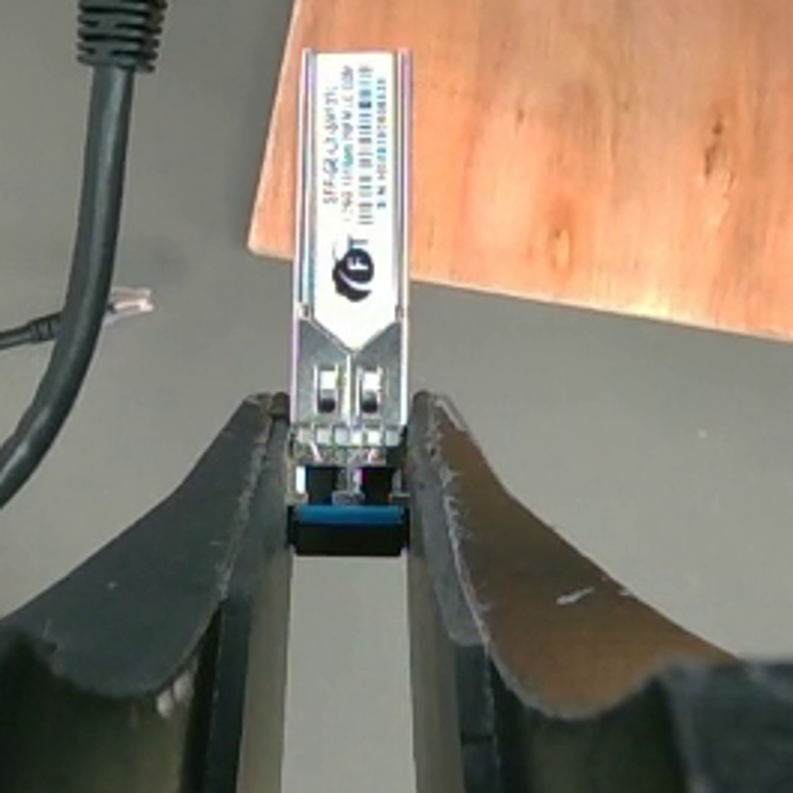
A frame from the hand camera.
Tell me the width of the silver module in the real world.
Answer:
1.3cm
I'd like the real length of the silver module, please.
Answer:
4.8cm
